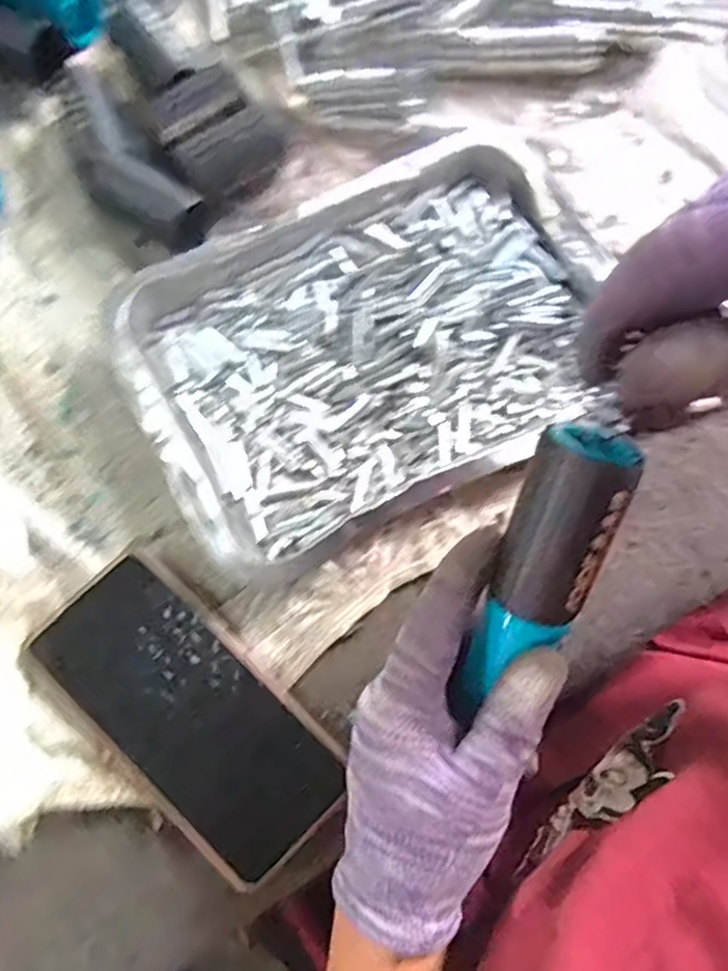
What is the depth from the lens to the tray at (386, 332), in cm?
36.6
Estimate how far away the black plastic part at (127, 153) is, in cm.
39.2
